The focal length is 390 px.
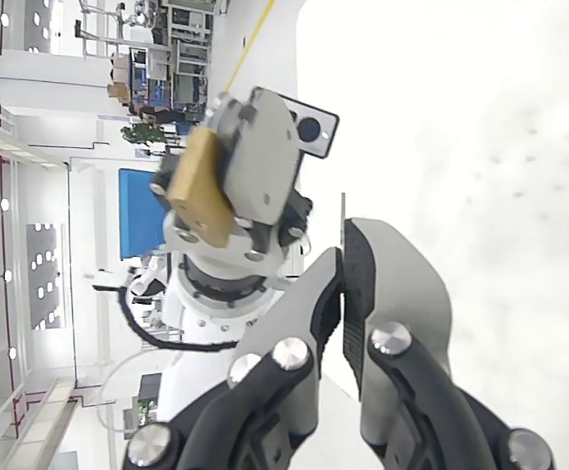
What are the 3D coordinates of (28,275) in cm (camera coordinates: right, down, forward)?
(-397.5, 63.8, 633.5)

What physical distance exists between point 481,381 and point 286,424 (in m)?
0.266

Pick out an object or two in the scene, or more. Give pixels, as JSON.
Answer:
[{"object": "key", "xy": [343, 205]}]

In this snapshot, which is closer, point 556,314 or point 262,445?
point 262,445

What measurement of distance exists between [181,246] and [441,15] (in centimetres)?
27.8

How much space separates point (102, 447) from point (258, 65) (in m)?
5.644

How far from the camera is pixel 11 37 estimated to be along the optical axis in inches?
236.17

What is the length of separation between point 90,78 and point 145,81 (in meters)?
0.705

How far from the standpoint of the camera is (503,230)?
26.4 centimetres

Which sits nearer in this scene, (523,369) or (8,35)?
(523,369)

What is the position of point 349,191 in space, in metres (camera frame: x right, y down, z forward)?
(0.084, -0.054, 0.493)

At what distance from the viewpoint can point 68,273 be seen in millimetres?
6490

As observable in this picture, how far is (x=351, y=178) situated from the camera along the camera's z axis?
487 mm

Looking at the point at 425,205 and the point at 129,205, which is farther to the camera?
the point at 129,205

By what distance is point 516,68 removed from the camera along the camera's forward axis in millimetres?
248

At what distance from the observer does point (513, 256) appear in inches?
10.09

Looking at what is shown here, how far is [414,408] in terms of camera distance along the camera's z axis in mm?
74

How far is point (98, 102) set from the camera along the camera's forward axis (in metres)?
5.462
